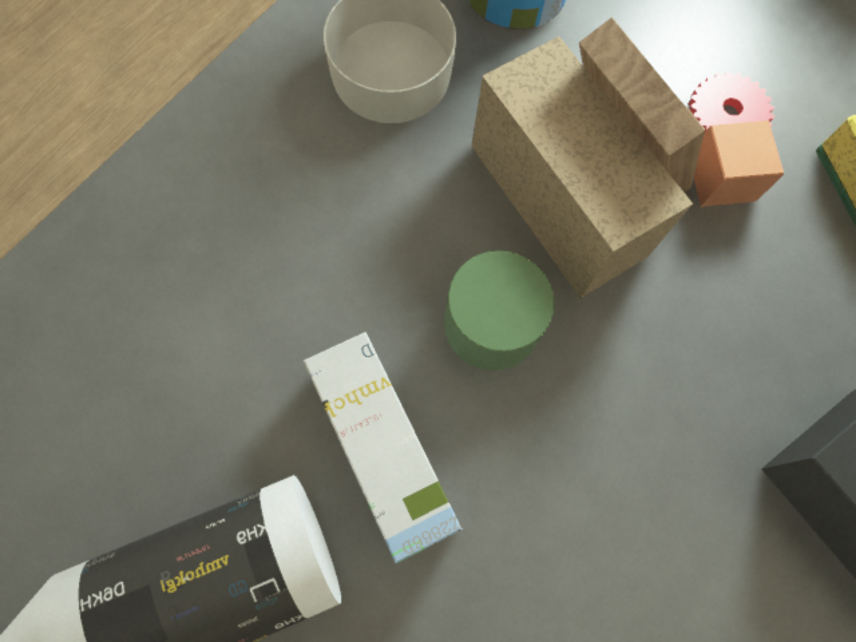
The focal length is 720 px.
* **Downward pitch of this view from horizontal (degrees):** 73
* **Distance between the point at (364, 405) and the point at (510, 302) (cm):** 8.6
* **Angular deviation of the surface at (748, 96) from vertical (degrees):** 89
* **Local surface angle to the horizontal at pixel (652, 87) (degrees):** 22
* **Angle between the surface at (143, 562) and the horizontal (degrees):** 36
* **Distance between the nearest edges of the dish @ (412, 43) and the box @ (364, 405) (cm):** 13.7
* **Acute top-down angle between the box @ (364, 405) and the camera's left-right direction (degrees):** 64
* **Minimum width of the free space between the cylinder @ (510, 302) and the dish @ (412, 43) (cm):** 10.5
